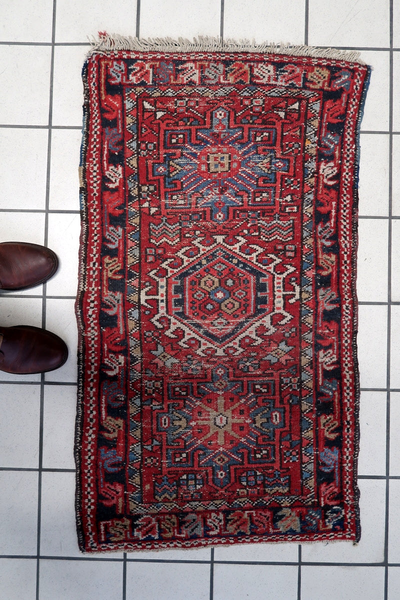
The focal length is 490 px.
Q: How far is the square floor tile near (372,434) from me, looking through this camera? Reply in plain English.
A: I'd say 1.149 m.
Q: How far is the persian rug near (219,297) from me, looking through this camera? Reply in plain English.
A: I'd say 1.128 m.
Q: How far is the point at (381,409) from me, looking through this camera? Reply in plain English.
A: I'd say 1.148 m.
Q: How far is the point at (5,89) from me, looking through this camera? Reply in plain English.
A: I'd say 1.135 m.
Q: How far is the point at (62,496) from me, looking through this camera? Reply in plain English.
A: I'd say 1.140 m.
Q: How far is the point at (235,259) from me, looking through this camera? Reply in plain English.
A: I'd say 1.125 m.
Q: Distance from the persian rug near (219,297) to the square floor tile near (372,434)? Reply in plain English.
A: approx 0.486 m
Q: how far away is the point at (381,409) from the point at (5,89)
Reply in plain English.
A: About 1.155 m.
